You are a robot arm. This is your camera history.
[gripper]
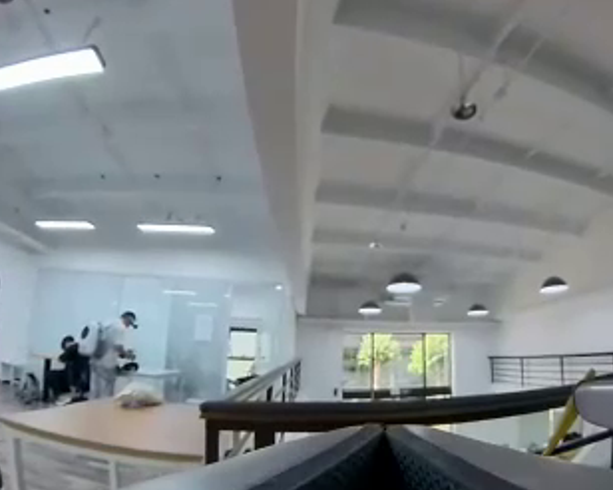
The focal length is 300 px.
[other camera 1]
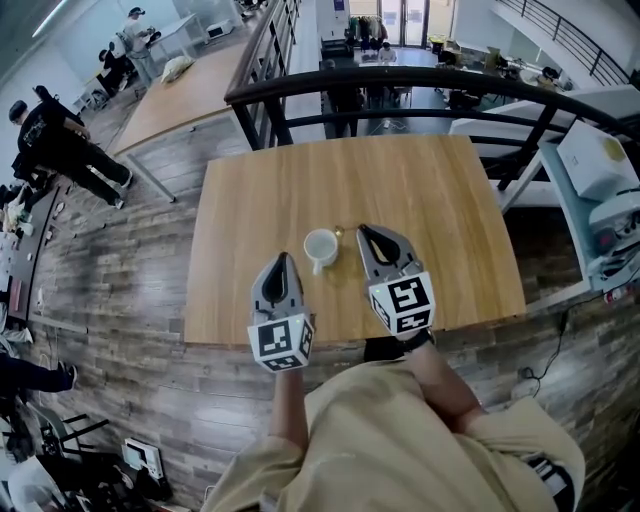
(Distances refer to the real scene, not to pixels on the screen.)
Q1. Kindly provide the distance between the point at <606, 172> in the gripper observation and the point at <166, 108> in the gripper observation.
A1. 6.37 m

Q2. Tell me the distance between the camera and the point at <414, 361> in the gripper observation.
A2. 5.83 m

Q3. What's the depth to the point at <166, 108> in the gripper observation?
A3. 3.55 m

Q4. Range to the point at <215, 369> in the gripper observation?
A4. 5.08 m

